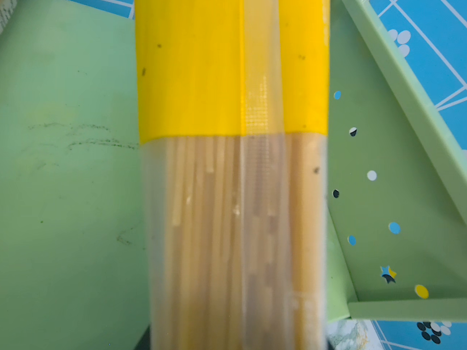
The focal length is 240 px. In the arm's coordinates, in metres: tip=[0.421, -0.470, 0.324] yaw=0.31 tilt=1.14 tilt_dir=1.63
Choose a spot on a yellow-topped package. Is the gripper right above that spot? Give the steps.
Yellow-topped package: at (230, 101)
Going straight down, the gripper lands at: (206, 298)
Offset right in the picture ≈ -0.029 m, after correcting for the viewing angle (in raw pixels, the point is right of the landing spot)
Offset up in the picture ≈ 0.033 m
Picture right, in the arm's axes = (cos(yaw), sin(yaw)) = (cos(0.31), sin(0.31)) = (0.952, 0.305)
Picture up, in the arm's axes = (-sin(yaw), cos(yaw)) = (-0.305, 0.952)
Move = offset right * picture right + offset up * picture up = -0.029 * (0.952, 0.305) + 0.033 * (-0.305, 0.952) = (-0.038, 0.023) m
Goal = tip + move = (0.421, -0.470) + (-0.038, 0.023) = (0.383, -0.447) m
Distance to move = sqrt((-0.038)^2 + 0.023^2) = 0.044 m
Lined up (within 0.02 m)? 0.044 >= 0.02, so no
